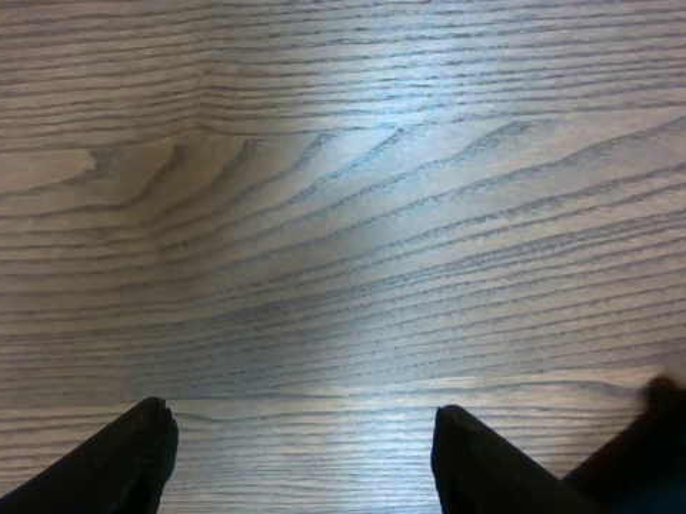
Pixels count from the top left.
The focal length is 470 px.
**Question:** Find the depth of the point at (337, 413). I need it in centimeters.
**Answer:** approximately 23.1 cm

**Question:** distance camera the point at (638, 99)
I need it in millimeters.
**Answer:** approximately 206 mm

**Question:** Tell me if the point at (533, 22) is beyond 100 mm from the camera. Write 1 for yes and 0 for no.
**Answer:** 1

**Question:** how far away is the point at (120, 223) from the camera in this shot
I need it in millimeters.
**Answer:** approximately 198 mm

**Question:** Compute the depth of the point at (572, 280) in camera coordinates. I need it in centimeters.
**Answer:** approximately 22.4 cm

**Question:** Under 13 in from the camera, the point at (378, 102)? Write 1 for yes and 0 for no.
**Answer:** 1

